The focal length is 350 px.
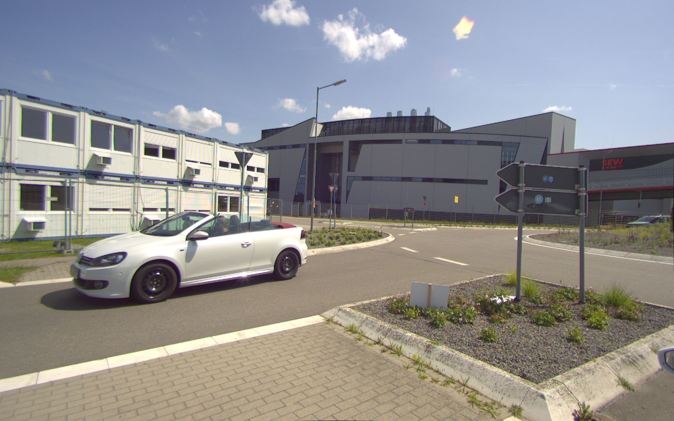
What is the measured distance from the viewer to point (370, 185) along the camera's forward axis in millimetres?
59955

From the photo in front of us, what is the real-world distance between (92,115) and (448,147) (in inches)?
1988

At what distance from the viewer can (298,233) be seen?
7.45m

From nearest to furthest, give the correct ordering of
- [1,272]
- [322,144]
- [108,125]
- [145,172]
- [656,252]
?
1. [1,272]
2. [656,252]
3. [108,125]
4. [145,172]
5. [322,144]

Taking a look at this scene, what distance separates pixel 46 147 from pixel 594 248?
22.3 metres

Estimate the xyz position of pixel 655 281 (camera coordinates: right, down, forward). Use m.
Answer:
(6.88, 1.43, 7.53)

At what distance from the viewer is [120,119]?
1673 cm

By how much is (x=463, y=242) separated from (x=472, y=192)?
144ft

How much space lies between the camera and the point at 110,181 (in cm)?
1646

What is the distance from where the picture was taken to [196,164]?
67.7 feet

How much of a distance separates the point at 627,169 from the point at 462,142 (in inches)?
1147

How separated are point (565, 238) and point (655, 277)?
998 centimetres

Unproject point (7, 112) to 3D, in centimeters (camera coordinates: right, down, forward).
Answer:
(-1256, -368, 1309)

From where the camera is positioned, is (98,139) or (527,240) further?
(98,139)

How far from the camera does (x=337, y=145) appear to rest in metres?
66.9

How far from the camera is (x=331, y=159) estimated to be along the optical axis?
72.7 meters

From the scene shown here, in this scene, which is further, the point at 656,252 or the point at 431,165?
the point at 431,165

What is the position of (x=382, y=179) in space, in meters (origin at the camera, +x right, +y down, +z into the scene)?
(7.28, -5.51, 59.17)

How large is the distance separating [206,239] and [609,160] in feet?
243

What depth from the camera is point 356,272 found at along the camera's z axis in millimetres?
7944

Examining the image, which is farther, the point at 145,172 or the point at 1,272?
the point at 145,172

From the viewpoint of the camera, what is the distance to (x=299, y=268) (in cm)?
766

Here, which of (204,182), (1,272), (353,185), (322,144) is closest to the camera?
(1,272)
